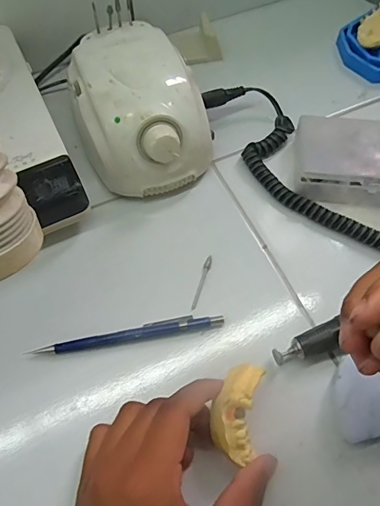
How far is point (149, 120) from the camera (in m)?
0.338
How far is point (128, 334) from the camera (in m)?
0.308
